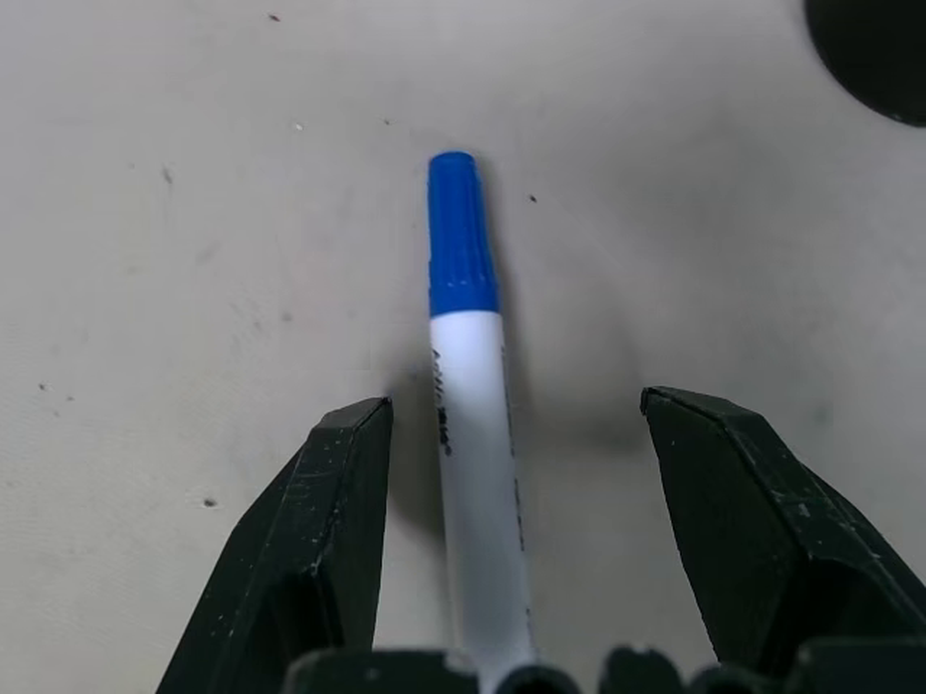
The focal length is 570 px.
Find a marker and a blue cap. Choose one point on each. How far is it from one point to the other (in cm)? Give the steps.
Marker: pixel (489, 606), depth: about 9.8 cm
Blue cap: pixel (465, 285), depth: about 10.6 cm
Difference across the image: about 5.6 cm
Depth difference = 10.6 - 9.8 = 0.8 cm
Total distance = sqrt(difference across the image^2 + depth difference^2) = sqrt(5.6^2 + 0.8^2) = 5.7 cm
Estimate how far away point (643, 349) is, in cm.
11.9
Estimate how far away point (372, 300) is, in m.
0.119
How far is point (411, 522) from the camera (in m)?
0.111
